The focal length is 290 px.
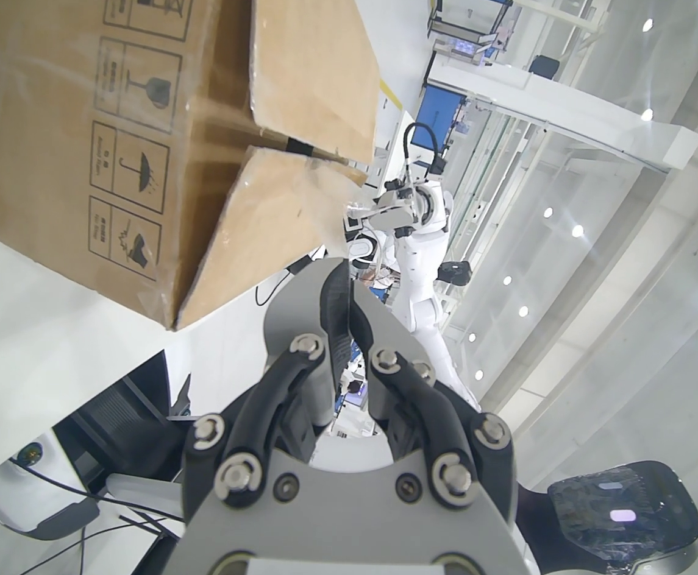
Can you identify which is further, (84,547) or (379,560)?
(84,547)

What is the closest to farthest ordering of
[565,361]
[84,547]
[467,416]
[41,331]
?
[467,416]
[41,331]
[84,547]
[565,361]

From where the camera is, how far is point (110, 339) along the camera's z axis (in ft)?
1.09

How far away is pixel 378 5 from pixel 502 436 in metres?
3.25

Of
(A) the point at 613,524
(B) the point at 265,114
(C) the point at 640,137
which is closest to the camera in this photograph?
(B) the point at 265,114

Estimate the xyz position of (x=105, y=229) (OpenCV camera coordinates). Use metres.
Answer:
(-0.133, -0.031, 0.153)

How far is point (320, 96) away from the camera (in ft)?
0.62

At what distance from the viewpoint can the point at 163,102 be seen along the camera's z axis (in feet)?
0.41

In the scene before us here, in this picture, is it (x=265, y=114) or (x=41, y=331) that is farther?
(x=41, y=331)

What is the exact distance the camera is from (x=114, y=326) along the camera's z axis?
0.33 m

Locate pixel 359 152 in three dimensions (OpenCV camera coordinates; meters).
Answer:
(0.013, -0.156, 0.331)

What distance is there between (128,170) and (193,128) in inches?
1.69

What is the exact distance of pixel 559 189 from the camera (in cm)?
564.2

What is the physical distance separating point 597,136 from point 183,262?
6257 mm

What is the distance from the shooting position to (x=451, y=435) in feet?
0.22

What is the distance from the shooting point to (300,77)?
0.15 meters

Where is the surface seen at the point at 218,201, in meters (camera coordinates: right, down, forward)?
(-0.073, -0.048, 0.161)

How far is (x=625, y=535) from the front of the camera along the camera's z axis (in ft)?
1.29

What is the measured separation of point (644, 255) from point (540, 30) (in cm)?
422.4

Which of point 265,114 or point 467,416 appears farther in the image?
point 265,114

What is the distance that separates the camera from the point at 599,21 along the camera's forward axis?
413.0cm

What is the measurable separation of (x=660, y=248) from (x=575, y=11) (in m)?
4.11

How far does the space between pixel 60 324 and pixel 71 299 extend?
26 millimetres
